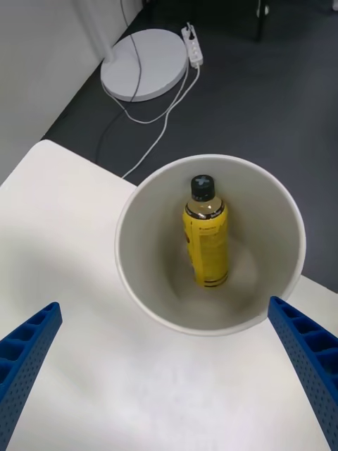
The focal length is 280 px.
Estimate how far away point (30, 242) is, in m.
0.628
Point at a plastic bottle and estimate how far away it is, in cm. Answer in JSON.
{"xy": [203, 240], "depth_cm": 38.8}
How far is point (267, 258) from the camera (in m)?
0.406
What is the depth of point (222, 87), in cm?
158.3
